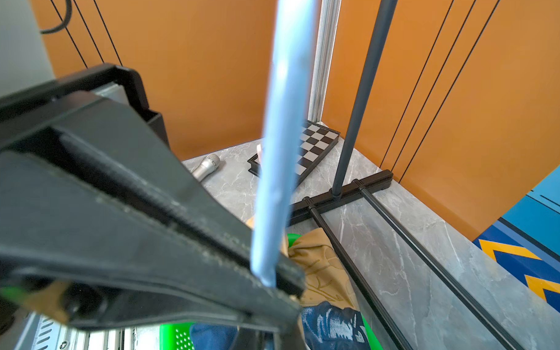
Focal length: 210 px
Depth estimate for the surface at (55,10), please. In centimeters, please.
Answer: 39.2 centimeters
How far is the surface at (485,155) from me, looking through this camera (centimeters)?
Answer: 44.6 centimeters
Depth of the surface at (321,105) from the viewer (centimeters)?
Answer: 84.7 centimeters
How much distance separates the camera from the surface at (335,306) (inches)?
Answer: 11.2 inches
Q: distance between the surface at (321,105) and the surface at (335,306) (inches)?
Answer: 28.1 inches
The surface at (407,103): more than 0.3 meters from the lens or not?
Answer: yes
